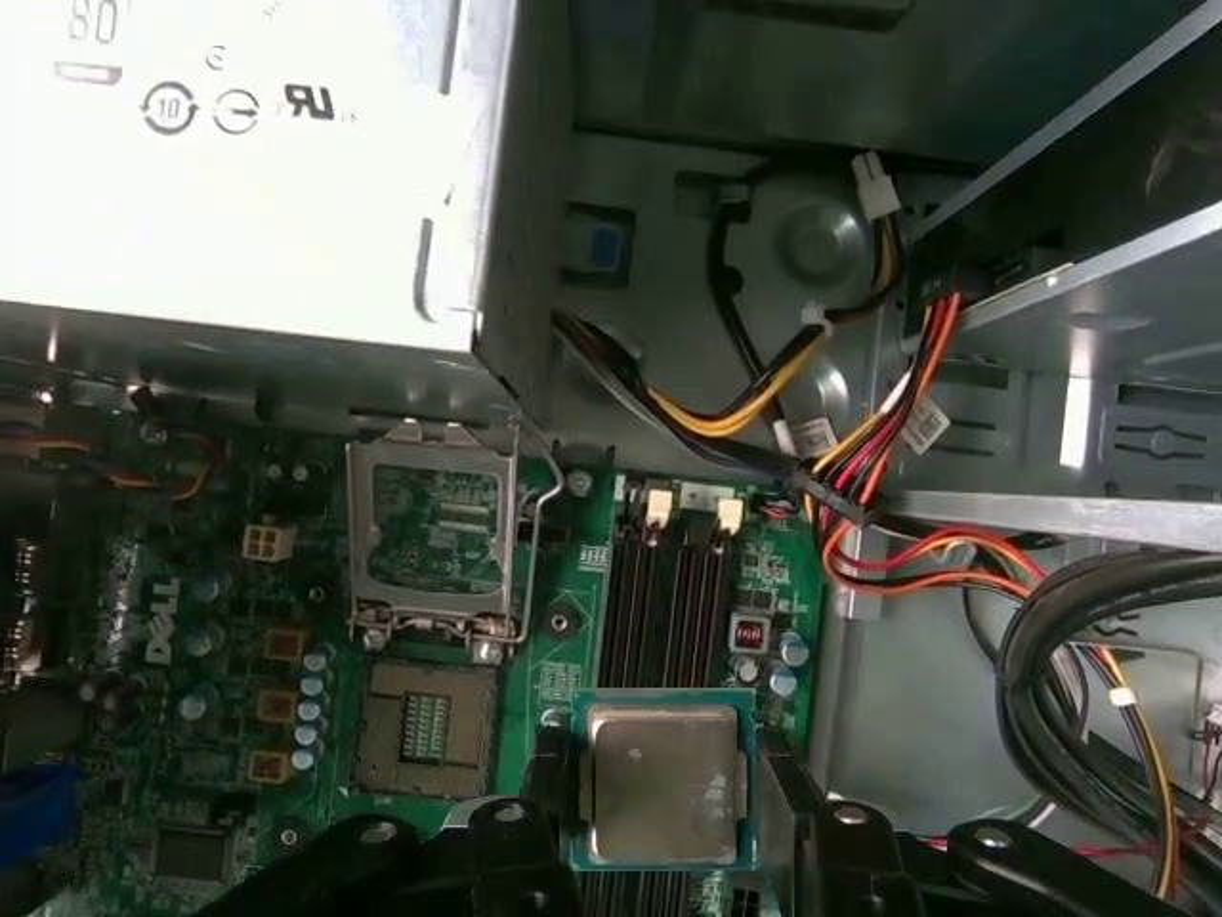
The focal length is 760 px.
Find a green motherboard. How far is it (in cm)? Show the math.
Pixel: (249, 725)
Edge pixels: (64, 663), (813, 672)
Apparent span = √((813 − 64)² + (672 − 663)²) = 749 px
Real span ≈ 23.0 cm
Depth = focal length × real span ÷ apparent span = 760 × 23.0 ÷ 749 = 23.3 cm
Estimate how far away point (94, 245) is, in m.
0.092
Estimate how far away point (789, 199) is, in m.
0.247
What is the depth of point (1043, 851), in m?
0.104
